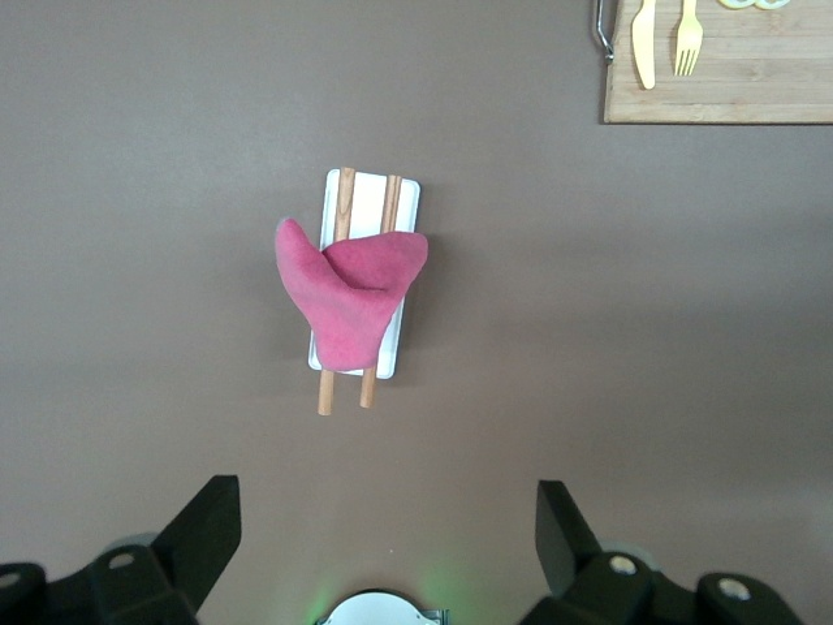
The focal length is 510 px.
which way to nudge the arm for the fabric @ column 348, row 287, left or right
Left
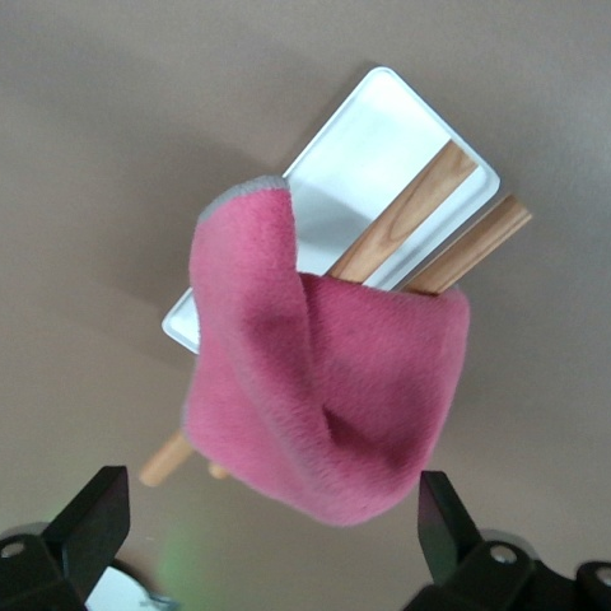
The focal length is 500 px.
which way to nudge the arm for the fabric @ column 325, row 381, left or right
Right
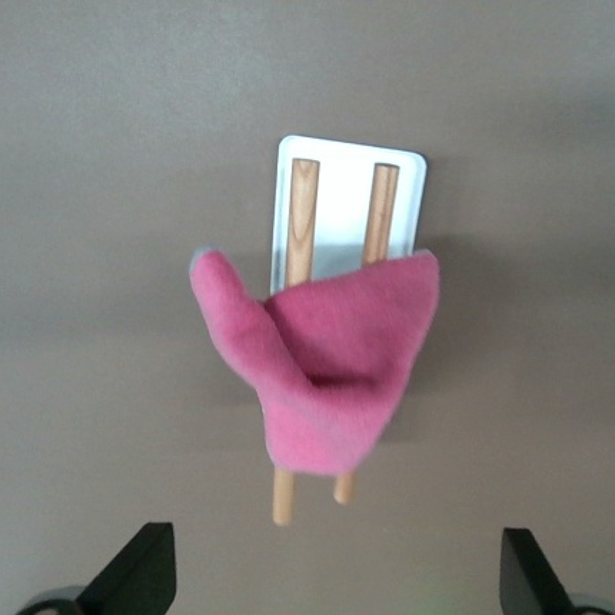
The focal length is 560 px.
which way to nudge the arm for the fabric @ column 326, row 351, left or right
Left
